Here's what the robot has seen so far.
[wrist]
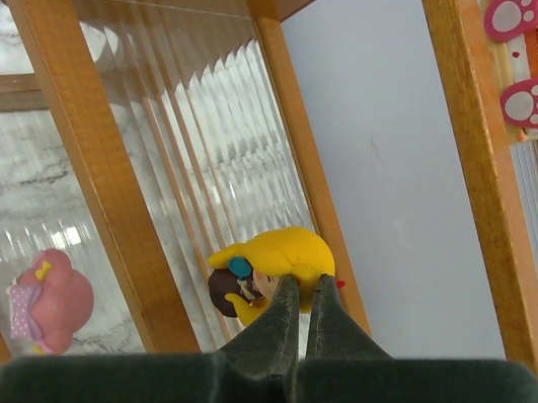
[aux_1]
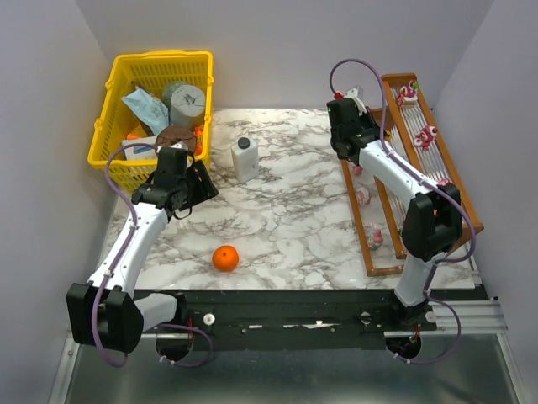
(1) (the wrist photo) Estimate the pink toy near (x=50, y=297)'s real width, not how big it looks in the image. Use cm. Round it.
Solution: 4 cm
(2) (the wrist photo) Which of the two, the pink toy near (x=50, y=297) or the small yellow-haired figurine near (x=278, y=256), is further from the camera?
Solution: The pink toy
